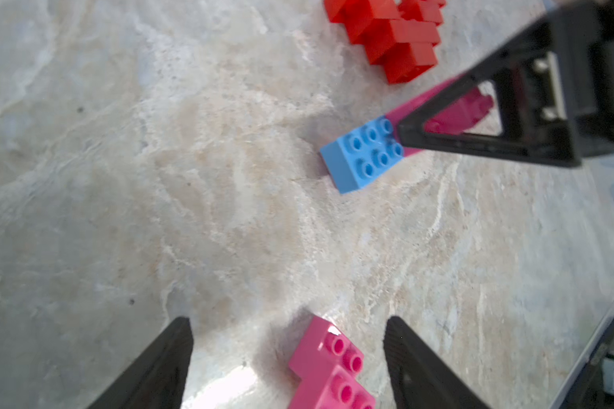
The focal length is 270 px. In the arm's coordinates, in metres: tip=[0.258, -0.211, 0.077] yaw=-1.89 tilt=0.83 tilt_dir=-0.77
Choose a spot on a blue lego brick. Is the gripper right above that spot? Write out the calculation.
Blue lego brick: at (367, 151)
Spot straight below the gripper: (239, 297)
Gap right in the picture ≈ 0.066 m
Gap up in the picture ≈ 0.080 m
Picture right, in the arm's axes = (cos(yaw), sin(yaw)) = (cos(-1.89), sin(-1.89)) = (-0.314, -0.949)
Picture up, in the arm's axes = (-sin(yaw), cos(yaw)) = (0.949, -0.314)
Move = gap right · picture right + gap up · picture up = 0.066 · (-0.314, -0.949) + 0.080 · (0.949, -0.314) = (0.055, -0.088) m
Target = tip + move = (0.258, -0.211) + (0.055, -0.088) = (0.313, -0.299) m
Length of the move = √(0.055² + (-0.088)²) = 0.104 m
Lined up (within 0.02 m)? 0.104 ≥ 0.02, so no
